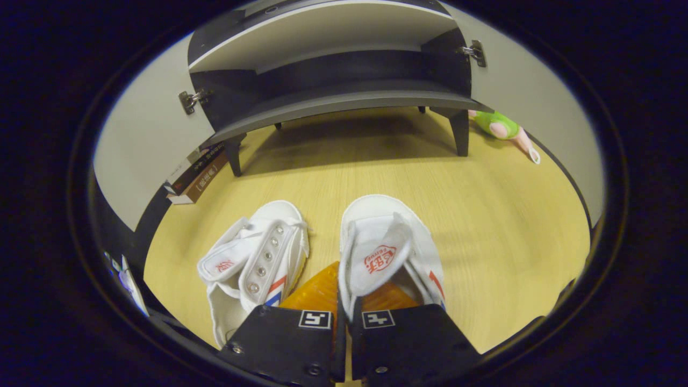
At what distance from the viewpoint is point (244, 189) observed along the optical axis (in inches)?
11.76

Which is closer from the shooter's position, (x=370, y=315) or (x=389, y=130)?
(x=370, y=315)

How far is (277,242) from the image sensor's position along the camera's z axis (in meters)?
0.145

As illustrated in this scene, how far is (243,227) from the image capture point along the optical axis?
156 mm

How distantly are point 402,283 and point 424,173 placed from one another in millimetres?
199

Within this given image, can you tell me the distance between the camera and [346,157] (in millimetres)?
308

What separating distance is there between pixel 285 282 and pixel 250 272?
3.8 centimetres

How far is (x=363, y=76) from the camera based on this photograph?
36.7 cm

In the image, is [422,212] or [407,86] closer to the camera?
[422,212]

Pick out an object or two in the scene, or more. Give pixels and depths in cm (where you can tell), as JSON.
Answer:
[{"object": "soft toy", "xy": [496, 127]}, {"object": "wooden floor", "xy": [506, 215]}, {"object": "low dark bottom shelf", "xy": [344, 99], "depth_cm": 20.0}]

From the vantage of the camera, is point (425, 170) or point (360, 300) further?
point (425, 170)

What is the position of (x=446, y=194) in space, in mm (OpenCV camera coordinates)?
(141, -5, 211)

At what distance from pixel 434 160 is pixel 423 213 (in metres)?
0.129

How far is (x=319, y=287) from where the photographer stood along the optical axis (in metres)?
0.103

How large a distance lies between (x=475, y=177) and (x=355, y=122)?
13.07 inches

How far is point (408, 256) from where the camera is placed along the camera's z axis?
4.41 inches

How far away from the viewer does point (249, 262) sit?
0.354 ft

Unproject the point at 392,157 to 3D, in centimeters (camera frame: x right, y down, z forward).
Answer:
(8.3, -7.9, 28.6)
